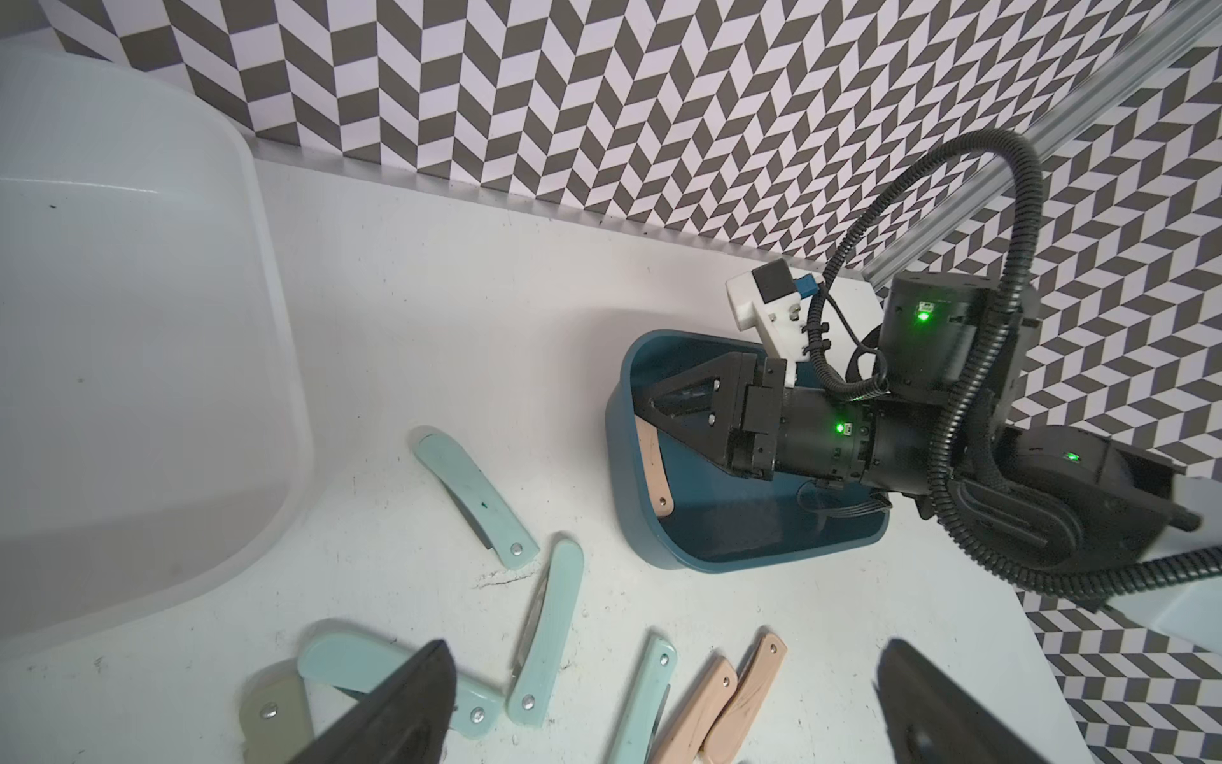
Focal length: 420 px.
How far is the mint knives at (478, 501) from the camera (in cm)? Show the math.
Real span ≈ 9.9 cm
Edges: (424, 433), (527, 564)
Apparent span = √((527 − 424)² + (564 − 433)²) = 167 px
Depth = focal length × real span ÷ apparent span = 420 × 9.9 ÷ 167 = 24.9 cm
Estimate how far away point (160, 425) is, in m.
0.21
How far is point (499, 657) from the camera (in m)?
0.24
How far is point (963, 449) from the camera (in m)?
0.21
